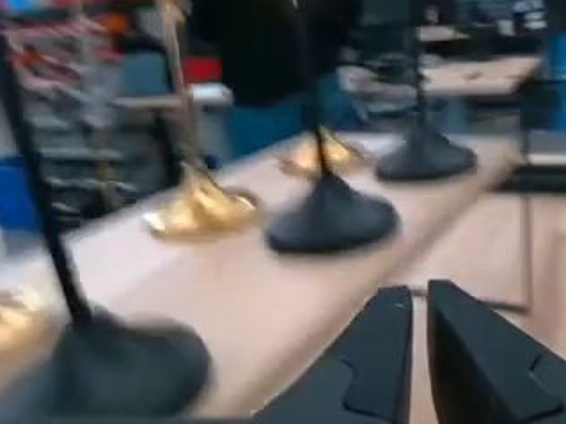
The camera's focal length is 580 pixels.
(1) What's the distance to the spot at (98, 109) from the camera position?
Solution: I'd say 288.5 centimetres.
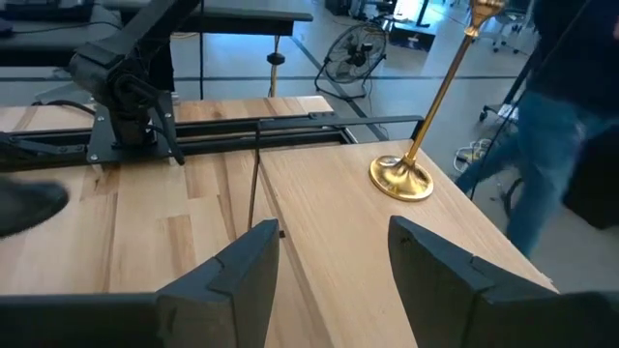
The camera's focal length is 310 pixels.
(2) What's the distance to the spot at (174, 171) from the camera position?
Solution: I'd say 49.5 centimetres.
